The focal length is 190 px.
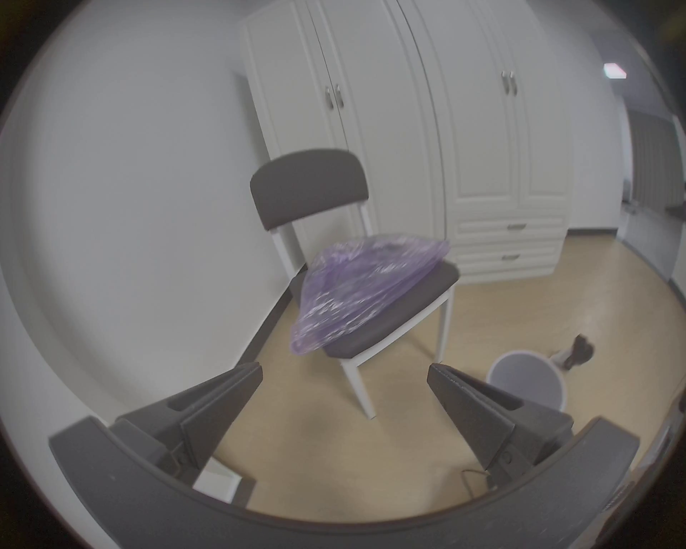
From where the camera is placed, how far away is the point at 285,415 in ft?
1.96

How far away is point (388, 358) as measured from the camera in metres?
0.73

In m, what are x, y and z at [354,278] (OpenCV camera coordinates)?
(0.026, 0.008, 0.426)

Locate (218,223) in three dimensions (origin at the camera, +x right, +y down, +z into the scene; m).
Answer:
(-0.598, -0.247, 0.772)

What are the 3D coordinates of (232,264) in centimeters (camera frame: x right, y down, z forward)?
(-55.1, -5.3, 84.5)

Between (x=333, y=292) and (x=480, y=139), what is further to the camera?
(x=480, y=139)

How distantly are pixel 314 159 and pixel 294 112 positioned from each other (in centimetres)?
43.3

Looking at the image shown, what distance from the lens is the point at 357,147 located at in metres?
0.71

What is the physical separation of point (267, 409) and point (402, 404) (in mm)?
538

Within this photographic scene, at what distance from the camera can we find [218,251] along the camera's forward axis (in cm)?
77.0

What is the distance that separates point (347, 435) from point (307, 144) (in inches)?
46.56

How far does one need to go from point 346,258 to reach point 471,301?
779 mm

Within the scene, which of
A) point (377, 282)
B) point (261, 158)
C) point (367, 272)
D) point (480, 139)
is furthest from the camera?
point (261, 158)

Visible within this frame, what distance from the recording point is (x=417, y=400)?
545 mm

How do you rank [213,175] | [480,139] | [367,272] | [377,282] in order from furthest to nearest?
[213,175] → [480,139] → [367,272] → [377,282]

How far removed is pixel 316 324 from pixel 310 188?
41.8 cm

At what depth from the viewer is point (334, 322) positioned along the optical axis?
12.75 inches

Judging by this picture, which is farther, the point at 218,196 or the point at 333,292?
the point at 218,196

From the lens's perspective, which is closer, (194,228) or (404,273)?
(404,273)

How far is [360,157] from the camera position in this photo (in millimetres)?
737

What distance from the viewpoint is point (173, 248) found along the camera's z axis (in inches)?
21.98

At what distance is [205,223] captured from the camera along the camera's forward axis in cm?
70.5

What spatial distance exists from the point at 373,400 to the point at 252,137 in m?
1.60
